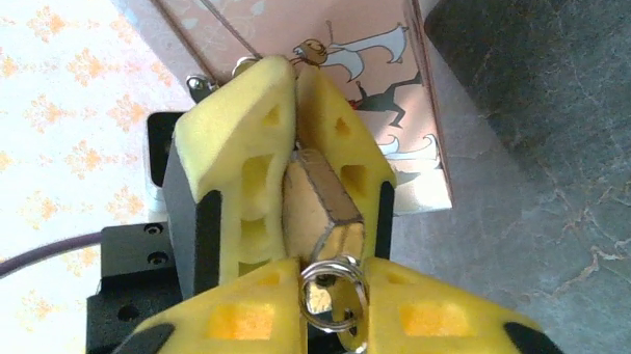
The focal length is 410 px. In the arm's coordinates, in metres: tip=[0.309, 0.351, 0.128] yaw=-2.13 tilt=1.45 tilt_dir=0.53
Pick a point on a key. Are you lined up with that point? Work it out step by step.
Key: pixel (334, 292)
Where the gripper would land if lowered vertically: (338, 279)
Offset right in the image ≈ 0.004 m
Offset up in the image ≈ -0.001 m
Image right, in the arm's axes = (cos(yaw), sin(yaw)) = (cos(-2.13), sin(-2.13)) = (-0.531, -0.848)
Image up, in the arm's axes = (-sin(yaw), cos(yaw)) = (0.848, -0.531)
Move = offset right × image right + offset up × image up = 0.004 × (-0.531, -0.848) + (-0.001) × (0.848, -0.531) = (-0.003, -0.003) m
Target = tip + move = (0.309, 0.351) + (-0.003, -0.003) = (0.306, 0.348) m
Distance to move = √((-0.003)² + (-0.003)²) = 0.004 m
Lined up (within 0.02 m)? 0.004 < 0.02, so yes
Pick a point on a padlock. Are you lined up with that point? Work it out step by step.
Padlock: pixel (317, 208)
Where the gripper would land if lowered vertically: (338, 279)
Offset right in the image ≈ 0.006 m (as if seen from straight overhead; perspective puts the point's pixel left of the landing spot)
Offset up in the image ≈ 0.018 m
Image right, in the arm's axes = (cos(yaw), sin(yaw)) = (cos(-2.13), sin(-2.13)) = (-0.531, -0.848)
Image up, in the arm's axes = (-sin(yaw), cos(yaw)) = (0.848, -0.531)
Move = offset right × image right + offset up × image up = 0.006 × (-0.531, -0.848) + 0.018 × (0.848, -0.531) = (0.012, -0.015) m
Target = tip + move = (0.309, 0.351) + (0.012, -0.015) = (0.321, 0.336) m
Distance to move = √(0.012² + (-0.015)²) = 0.019 m
Lined up (within 0.02 m)? 0.019 < 0.02, so yes
